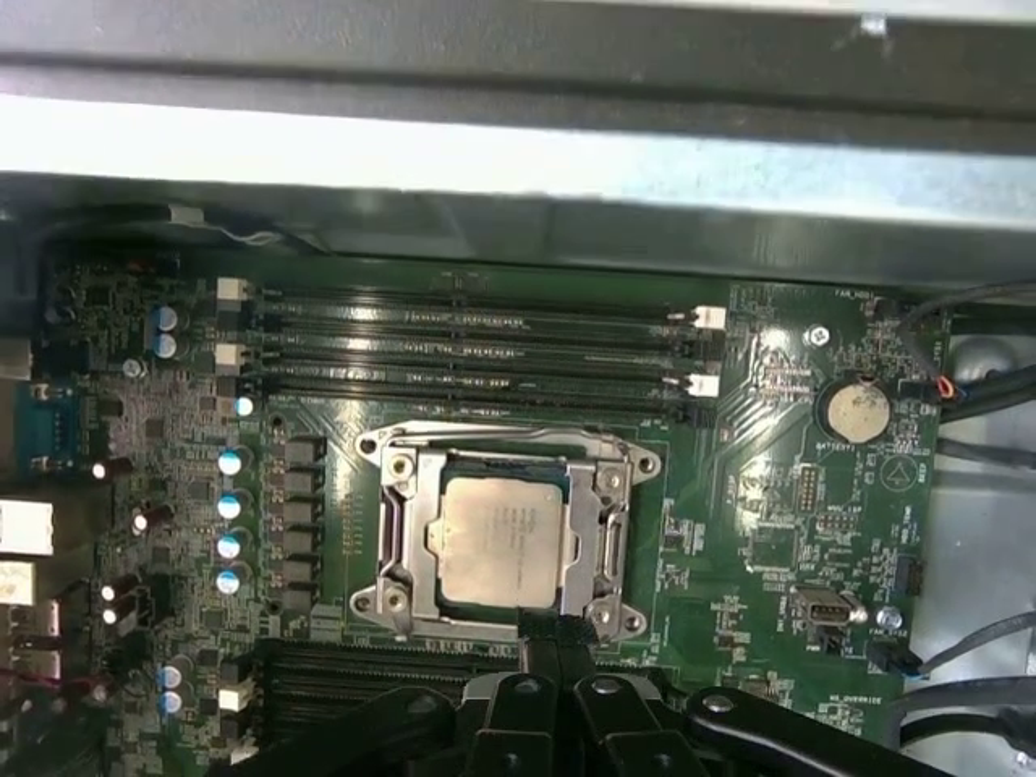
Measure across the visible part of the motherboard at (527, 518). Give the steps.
True span ≈ 28.3 cm
Opposite edges: (111, 511), (923, 526)
Span in the image = √((923 - 111)² + (526 - 511)²) = 812 px
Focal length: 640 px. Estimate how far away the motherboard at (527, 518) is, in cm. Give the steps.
Distance = focal length · true span / span in the image = 640 · 28.3 / 812 = 22.3 cm
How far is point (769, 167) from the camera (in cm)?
6.3
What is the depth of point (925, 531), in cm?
21.8
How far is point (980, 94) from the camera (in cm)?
6.1
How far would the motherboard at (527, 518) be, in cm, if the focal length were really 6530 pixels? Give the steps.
Distance = focal length · true span / span in the image = 6530 · 28.3 / 812 = 227.6 cm
